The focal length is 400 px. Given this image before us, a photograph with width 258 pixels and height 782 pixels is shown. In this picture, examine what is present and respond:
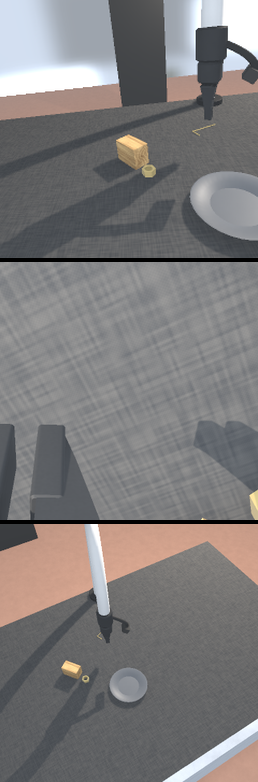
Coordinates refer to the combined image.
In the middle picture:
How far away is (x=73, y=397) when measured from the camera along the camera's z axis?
196mm

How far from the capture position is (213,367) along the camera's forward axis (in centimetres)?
19.7

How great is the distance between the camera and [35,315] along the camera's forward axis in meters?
0.173

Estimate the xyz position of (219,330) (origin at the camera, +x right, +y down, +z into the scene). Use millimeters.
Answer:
(40, -27, 188)

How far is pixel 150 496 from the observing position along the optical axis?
0.233 m

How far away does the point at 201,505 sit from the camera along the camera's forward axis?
0.793ft

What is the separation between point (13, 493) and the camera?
0.221 meters

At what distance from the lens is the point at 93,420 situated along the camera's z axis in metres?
0.203

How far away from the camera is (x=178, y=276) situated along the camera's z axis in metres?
0.174

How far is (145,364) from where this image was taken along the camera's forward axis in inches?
7.56
